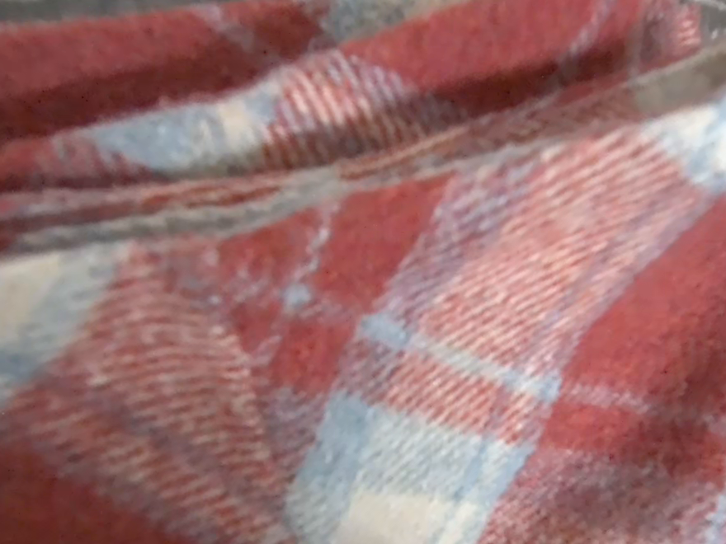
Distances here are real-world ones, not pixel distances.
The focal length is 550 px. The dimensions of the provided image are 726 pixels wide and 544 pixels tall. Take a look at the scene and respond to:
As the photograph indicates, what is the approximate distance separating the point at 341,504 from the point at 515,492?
0.033m

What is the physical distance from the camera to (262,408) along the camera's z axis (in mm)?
83

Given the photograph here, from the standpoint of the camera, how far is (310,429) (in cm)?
8.4

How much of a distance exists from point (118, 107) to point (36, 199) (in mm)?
18

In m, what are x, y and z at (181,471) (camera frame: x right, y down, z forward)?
(-0.025, 0.027, 0.078)

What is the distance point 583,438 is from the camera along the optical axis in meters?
0.100

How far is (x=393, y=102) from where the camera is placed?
0.098 metres

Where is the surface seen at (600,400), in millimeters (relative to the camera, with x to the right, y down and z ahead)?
(45, 23, 101)

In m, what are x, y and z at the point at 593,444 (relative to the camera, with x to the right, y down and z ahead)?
(0.044, 0.031, 0.100)

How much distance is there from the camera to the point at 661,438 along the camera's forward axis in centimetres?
10.3

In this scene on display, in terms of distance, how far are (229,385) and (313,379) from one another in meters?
0.012

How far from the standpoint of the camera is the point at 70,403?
0.245 feet

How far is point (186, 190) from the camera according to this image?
85mm

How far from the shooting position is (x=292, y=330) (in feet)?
0.277

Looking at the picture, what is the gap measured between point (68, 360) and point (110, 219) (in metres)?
0.019

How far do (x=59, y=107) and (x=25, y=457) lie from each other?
4.6 cm

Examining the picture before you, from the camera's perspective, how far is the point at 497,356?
0.309 ft

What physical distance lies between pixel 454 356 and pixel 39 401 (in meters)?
0.060
